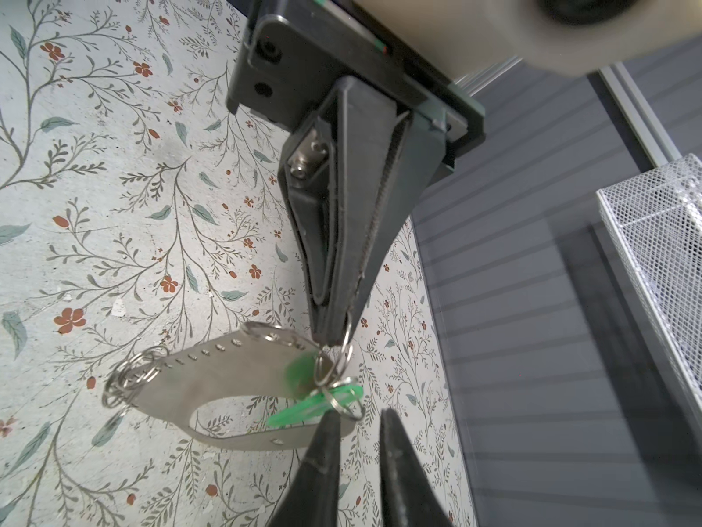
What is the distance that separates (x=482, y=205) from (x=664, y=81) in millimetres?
347

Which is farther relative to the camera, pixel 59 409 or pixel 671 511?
pixel 671 511

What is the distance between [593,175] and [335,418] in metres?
0.670

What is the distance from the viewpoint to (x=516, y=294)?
59.0 cm

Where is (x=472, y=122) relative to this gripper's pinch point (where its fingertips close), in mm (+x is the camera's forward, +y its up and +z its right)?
(33, 107, 52)

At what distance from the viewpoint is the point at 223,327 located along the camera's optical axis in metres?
0.322

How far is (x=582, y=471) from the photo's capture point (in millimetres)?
475

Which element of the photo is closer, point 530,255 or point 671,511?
point 671,511

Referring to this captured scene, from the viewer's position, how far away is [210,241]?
0.342 metres

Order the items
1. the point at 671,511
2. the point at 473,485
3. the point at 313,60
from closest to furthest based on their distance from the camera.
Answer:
the point at 313,60, the point at 671,511, the point at 473,485

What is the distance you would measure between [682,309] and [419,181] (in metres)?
0.485

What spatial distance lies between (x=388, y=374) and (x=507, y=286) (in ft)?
1.033

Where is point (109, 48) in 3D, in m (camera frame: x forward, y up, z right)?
(0.331, 0.223, -0.265)

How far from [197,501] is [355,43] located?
0.330 metres

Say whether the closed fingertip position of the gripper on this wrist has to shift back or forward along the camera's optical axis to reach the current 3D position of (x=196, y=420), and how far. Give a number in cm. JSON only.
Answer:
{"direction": "forward", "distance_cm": 18.1}

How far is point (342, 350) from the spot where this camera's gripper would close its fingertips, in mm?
24

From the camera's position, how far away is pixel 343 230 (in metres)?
0.096

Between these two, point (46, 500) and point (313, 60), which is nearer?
point (313, 60)

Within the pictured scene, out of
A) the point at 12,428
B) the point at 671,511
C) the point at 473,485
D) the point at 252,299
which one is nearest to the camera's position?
the point at 12,428

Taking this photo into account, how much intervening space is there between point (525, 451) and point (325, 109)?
658mm

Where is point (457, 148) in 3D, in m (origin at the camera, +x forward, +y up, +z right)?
(0.137, 0.051, 0.051)

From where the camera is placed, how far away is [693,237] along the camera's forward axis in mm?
368

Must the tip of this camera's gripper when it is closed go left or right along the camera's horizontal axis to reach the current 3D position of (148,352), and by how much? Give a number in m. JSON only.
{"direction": "left", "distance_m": 0.179}

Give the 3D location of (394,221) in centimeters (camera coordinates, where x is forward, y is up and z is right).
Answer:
(10.3, 1.4, 1.5)

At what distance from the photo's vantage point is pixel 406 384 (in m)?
0.517

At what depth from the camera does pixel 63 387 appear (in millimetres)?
225

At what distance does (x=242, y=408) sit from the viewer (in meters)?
0.309
